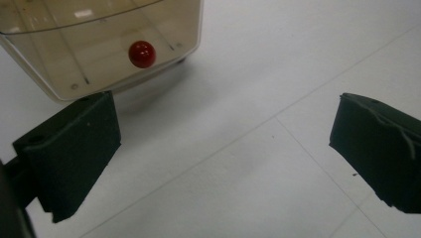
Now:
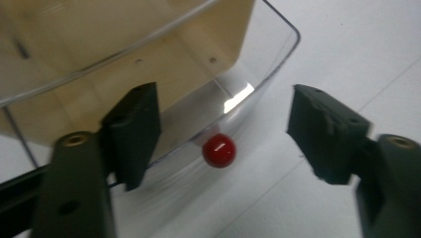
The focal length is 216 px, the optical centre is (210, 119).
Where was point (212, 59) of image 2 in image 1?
[179, 45]
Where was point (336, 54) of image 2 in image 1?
[286, 55]
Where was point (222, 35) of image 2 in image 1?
[186, 23]
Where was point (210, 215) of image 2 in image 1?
[159, 167]
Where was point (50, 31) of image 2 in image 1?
[47, 13]
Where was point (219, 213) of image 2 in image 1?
[169, 166]
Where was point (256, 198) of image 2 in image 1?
[205, 157]
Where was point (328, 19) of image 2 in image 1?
[282, 31]
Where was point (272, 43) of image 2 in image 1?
[233, 43]
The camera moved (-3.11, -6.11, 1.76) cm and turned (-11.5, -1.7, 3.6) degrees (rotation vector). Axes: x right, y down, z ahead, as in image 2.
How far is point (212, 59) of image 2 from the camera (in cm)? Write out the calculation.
Match in image 1: (179, 45)
Lens distortion: small
Corrected for the turn = (179, 45) rotated by (11.5, 1.7, -3.6) degrees = (176, -5)
Disparity in y = -5 - 59 = -64 px
Pixels from centre = -5 - 119 = -124 px
Depth = (focal length * move down - pixels from centre * move ahead) / disparity = (216 * (-6.11) - (-124) * 1.76) / (-64) = (-1319.76 - (-218.24)) / (-64) = -1101.52 / (-64) = 17.2 cm
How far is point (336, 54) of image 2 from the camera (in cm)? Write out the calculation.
Match in image 1: (286, 55)
Lens distortion: small
Corrected for the turn = (286, 55) rotated by (11.5, 1.7, -3.6) degrees = (294, -2)
Disparity in y = -2 - 54 = -56 px
Pixels from centre = -2 - 119 = -121 px
Depth = (focal length * move down - pixels from centre * move ahead) / disparity = (216 * (-6.11) - (-121) * 1.76) / (-56) = (-1319.76 - (-212.96)) / (-56) = -1106.8 / (-56) = 19.8 cm
